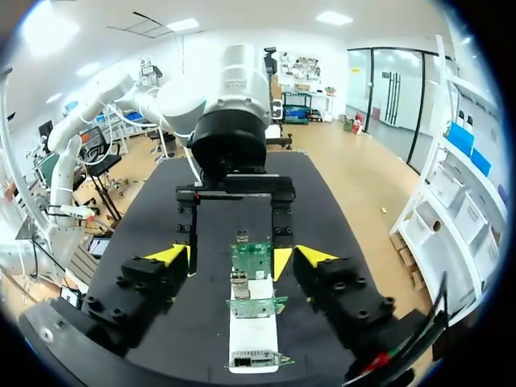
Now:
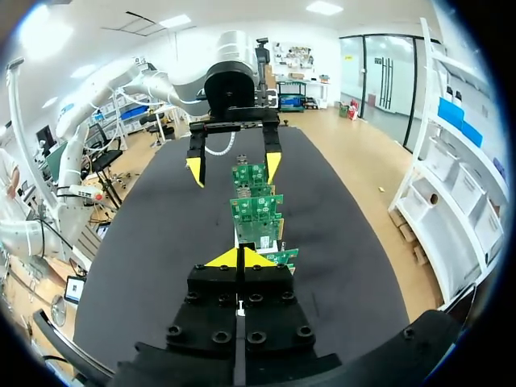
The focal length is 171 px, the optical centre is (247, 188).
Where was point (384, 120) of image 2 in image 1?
[388, 135]
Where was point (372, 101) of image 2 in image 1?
[376, 114]
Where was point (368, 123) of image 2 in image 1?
[373, 138]
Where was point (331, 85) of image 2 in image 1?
[337, 97]
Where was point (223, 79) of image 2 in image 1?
[221, 143]
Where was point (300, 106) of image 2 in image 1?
[304, 118]
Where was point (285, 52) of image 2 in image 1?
[292, 62]
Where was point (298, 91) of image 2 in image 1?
[304, 103]
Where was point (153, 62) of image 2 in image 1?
[159, 65]
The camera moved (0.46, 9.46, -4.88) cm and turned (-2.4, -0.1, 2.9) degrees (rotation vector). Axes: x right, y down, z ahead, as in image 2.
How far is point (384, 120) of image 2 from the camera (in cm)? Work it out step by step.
In image 1: (388, 135)
Lens distortion: too large to triangulate
Estimated depth ~ 270.5 cm
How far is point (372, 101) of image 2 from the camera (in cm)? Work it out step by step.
In image 1: (376, 114)
Lens distortion: too large to triangulate
Estimated depth ~ 299.8 cm
